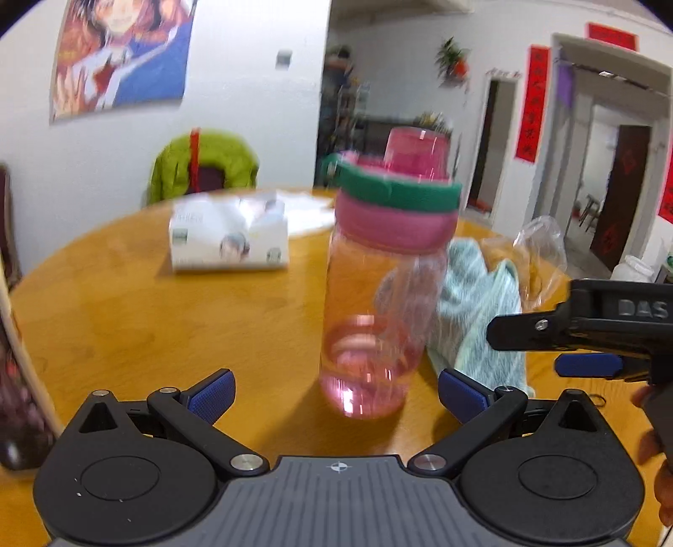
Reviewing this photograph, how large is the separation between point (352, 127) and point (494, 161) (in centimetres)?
169.5

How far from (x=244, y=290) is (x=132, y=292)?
145 millimetres

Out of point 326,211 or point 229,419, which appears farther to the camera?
point 326,211

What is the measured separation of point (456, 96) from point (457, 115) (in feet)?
0.626

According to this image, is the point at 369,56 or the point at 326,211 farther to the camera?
the point at 369,56

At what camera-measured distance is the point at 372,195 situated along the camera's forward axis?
0.140 m

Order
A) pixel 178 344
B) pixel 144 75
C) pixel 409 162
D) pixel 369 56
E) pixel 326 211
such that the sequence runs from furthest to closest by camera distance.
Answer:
pixel 369 56 → pixel 144 75 → pixel 326 211 → pixel 178 344 → pixel 409 162

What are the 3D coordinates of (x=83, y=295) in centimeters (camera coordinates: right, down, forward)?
(-32.7, -0.1, 29.8)

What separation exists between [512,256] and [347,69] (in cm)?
380.4

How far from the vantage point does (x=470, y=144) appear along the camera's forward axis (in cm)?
242.5

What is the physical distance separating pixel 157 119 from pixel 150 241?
1.145 m

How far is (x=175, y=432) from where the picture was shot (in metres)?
0.072

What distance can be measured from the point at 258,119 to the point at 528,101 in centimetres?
215.2

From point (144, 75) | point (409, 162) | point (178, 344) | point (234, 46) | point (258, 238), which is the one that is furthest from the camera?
point (234, 46)

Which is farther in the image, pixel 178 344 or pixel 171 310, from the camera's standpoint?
pixel 171 310

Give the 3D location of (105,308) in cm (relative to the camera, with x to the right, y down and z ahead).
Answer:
(-26.9, 1.4, 28.5)

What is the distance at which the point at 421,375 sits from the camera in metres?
0.258

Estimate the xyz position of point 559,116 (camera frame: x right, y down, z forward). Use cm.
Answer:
(208.5, -171.0, 206.7)

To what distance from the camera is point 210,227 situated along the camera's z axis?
356mm

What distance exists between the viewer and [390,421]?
0.214m

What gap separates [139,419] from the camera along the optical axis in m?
0.081

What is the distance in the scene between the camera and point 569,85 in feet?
6.382

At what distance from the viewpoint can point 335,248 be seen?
0.169 metres
